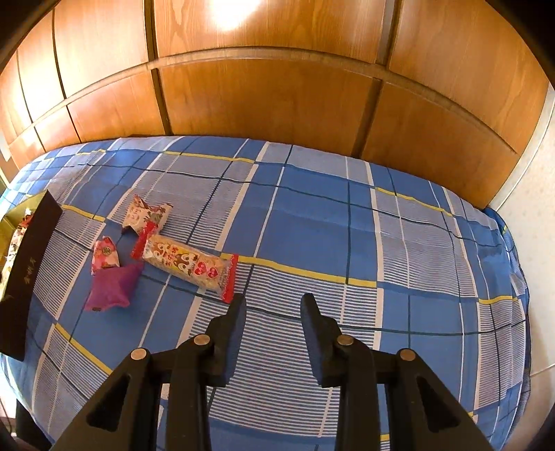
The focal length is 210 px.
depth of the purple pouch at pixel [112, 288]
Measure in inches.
around 6.0in
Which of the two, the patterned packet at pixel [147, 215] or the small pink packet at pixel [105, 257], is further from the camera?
the patterned packet
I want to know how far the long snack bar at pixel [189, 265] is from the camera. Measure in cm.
around 18.0cm
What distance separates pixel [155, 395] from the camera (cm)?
around 5.1cm
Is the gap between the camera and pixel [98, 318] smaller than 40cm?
yes
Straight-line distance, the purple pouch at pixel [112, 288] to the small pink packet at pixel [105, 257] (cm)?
around 4.7cm
